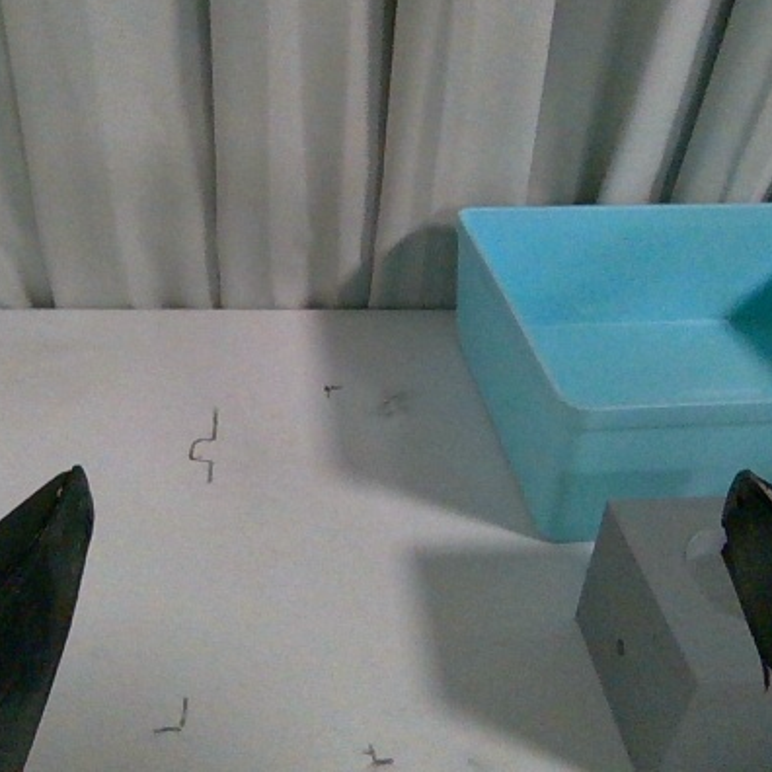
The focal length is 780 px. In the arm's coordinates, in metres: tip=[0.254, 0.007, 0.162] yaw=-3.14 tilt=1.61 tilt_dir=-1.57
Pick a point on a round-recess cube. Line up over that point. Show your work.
Round-recess cube: at (654, 636)
Going straight down, the gripper lands: below the picture
Offset right in the picture ≈ 0.129 m
Offset up in the picture ≈ 0.129 m
Picture right, in the arm's axes = (cos(yaw), sin(yaw)) = (cos(-3.14), sin(-3.14)) = (-1.000, -0.002)
Picture up, in the arm's axes = (-sin(yaw), cos(yaw)) = (0.002, -1.000)
Move = offset right * picture right + offset up * picture up = 0.129 * (-1.000, -0.002) + 0.129 * (0.002, -1.000) = (-0.129, -0.129) m
Goal = tip + move = (0.254, 0.007) + (-0.129, -0.129) = (0.125, -0.122) m
Length of the move = sqrt((-0.129)^2 + (-0.129)^2) = 0.182 m
Lined up already (within 0.02 m)? 0.182 >= 0.02, so no
